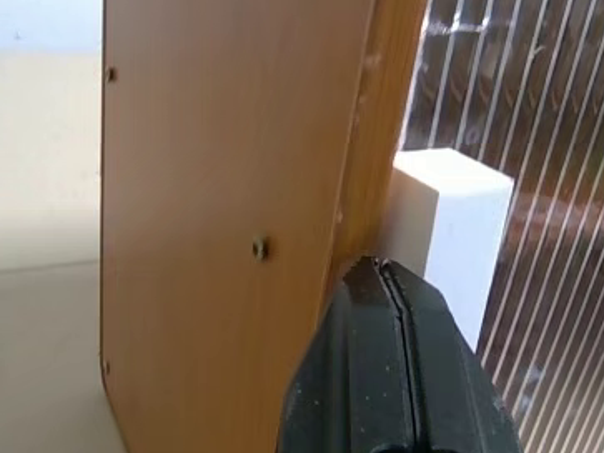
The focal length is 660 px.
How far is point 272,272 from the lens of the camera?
0.12 metres

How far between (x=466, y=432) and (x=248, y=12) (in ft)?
0.27

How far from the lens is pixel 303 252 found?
0.361 ft

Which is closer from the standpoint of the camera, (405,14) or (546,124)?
(405,14)

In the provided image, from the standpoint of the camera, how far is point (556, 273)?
0.499ft

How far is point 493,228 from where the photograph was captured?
0.11 meters

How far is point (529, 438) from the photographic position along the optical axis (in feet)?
0.59

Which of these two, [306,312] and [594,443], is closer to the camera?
[306,312]

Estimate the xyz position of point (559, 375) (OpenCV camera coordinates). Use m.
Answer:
(0.069, 0.040, 0.173)

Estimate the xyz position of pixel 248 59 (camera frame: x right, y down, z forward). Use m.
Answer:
(-0.010, -0.031, 0.121)

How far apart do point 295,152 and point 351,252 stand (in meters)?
0.02

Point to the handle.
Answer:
[451, 237]

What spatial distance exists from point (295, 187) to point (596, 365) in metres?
0.12

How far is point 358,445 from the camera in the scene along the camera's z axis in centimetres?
6.4

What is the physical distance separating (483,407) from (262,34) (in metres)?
0.07

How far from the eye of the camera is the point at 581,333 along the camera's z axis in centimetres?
16.8

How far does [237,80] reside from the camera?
0.12 m

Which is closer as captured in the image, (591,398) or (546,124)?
(546,124)
